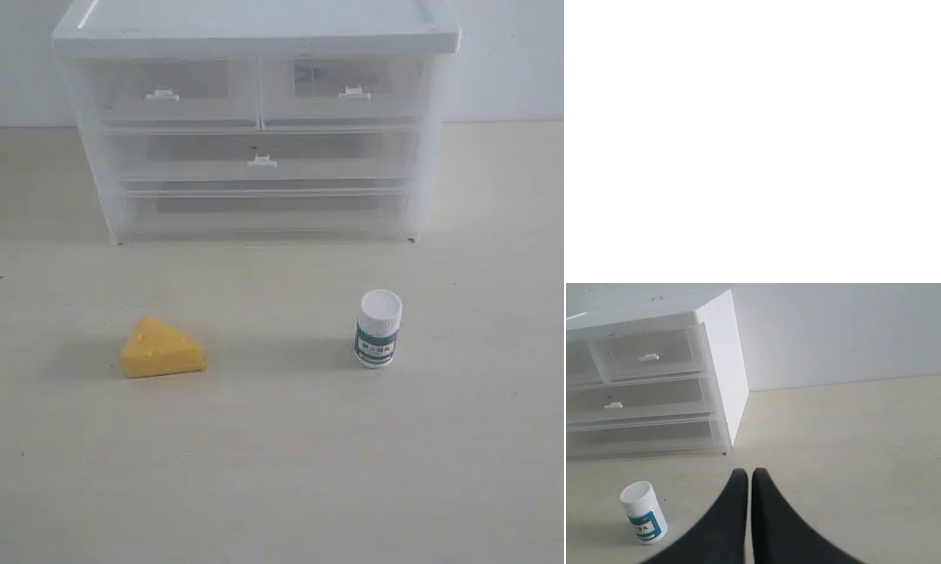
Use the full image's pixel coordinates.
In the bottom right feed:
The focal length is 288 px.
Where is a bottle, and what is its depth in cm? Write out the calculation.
Position in the image: (644, 513)
Edges: (632, 484), (657, 541)
Apparent span = sqrt((657 - 632)^2 + (541 - 484)^2) = 62 px
Actual span: about 7.7 cm
Distance from the camera = focal length * actual span / apparent span = 288 * 7.7 / 62 = 35.8 cm
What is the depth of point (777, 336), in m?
0.63
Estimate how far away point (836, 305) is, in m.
0.59
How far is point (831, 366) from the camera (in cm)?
65.1
